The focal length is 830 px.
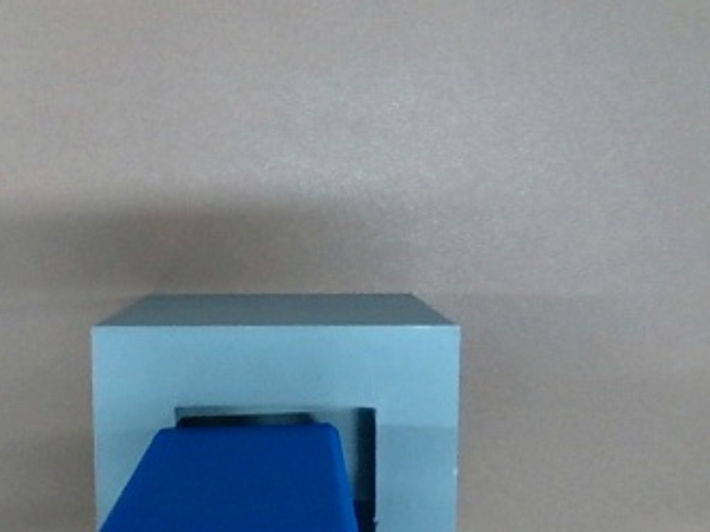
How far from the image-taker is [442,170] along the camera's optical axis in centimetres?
28.1

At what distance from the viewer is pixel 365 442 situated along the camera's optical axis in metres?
0.21

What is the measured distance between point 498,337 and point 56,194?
0.16 meters

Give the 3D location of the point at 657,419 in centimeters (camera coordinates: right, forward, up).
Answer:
(10.3, 29.0, -5.3)

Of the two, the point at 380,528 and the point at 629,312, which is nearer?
the point at 380,528

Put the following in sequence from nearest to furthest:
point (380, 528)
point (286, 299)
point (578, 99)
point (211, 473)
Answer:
point (211, 473), point (380, 528), point (286, 299), point (578, 99)

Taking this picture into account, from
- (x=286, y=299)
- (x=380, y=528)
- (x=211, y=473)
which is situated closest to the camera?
(x=211, y=473)

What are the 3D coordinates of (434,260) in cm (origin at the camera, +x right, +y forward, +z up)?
(2.6, 28.2, 0.2)

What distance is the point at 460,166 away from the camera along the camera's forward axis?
281 mm

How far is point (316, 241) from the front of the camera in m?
0.28

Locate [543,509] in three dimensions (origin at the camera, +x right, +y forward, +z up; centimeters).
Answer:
(6.5, 28.8, -8.4)

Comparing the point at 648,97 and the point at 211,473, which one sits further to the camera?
the point at 648,97

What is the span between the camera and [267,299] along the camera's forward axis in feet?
0.86

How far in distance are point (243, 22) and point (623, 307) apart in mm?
160

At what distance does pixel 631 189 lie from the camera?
28.6 centimetres

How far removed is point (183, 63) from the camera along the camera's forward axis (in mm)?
272

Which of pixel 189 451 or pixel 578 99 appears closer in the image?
pixel 189 451

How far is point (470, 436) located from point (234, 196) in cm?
11.4

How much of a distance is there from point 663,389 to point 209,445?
17.5 cm

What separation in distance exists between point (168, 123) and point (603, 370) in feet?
0.56

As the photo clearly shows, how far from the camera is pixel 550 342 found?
286 mm

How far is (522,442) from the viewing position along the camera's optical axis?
11.27 inches

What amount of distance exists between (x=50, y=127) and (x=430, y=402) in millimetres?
157
